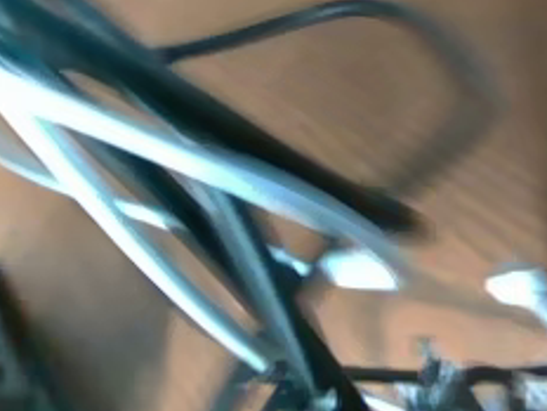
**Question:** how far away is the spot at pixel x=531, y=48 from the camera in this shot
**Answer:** Approx. 34.1 cm.

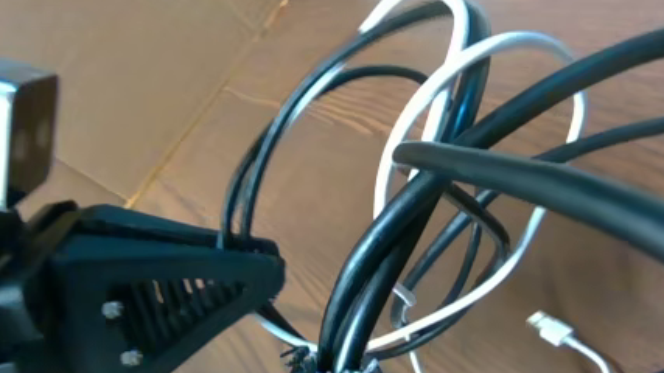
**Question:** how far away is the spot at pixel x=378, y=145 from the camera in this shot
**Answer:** Approx. 54.0 cm.

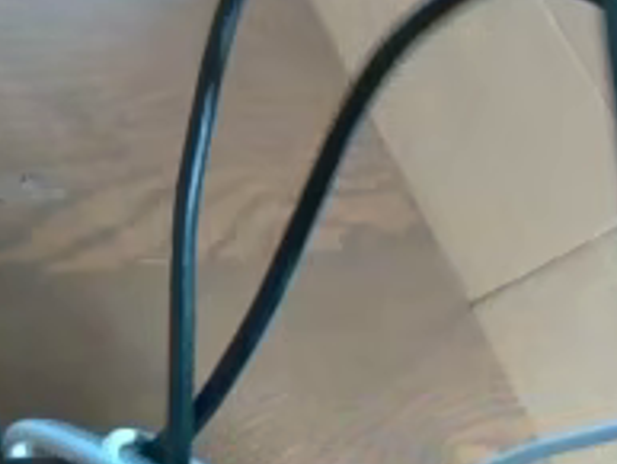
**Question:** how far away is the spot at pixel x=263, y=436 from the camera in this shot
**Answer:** Approx. 56.1 cm.

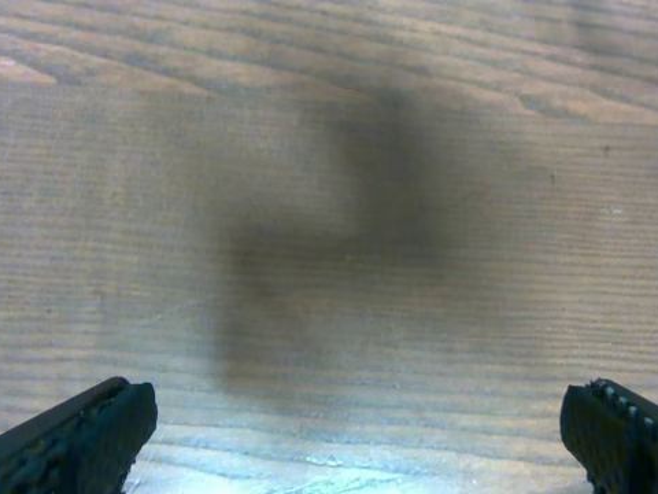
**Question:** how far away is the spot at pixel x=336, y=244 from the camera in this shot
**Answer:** Approx. 21.5 cm.

